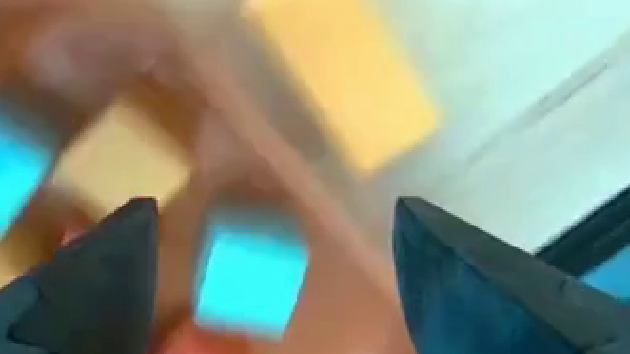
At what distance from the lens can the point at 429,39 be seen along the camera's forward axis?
209mm

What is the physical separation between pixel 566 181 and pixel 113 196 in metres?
0.166

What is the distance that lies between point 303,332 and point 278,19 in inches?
5.11

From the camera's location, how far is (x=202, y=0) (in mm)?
190

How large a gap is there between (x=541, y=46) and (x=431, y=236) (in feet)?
0.483

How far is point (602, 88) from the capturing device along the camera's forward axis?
0.229 meters

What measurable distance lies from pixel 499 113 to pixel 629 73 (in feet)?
0.151

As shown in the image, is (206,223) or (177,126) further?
(206,223)

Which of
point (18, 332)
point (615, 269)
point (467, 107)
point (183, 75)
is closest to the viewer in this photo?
point (18, 332)

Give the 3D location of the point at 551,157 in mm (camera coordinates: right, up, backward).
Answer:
(84, 8, -239)

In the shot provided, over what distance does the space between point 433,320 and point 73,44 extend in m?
0.145

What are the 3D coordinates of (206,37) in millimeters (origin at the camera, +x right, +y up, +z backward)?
(-35, 45, -195)

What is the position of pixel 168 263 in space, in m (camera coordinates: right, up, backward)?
(-0.054, -0.032, -0.225)

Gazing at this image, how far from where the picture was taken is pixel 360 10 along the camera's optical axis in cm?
17.1

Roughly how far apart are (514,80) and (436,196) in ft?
0.163

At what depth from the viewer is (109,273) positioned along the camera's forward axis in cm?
7.5

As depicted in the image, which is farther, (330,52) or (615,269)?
(615,269)

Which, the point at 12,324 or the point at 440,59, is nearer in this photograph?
the point at 12,324

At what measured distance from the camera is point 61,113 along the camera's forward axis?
0.611 ft

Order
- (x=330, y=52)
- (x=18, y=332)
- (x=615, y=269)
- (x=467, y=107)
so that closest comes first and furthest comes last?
(x=18, y=332) < (x=330, y=52) < (x=467, y=107) < (x=615, y=269)

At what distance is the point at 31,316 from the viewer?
2.43 inches

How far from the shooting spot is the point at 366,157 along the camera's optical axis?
0.193 meters

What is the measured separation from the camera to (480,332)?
0.082 meters
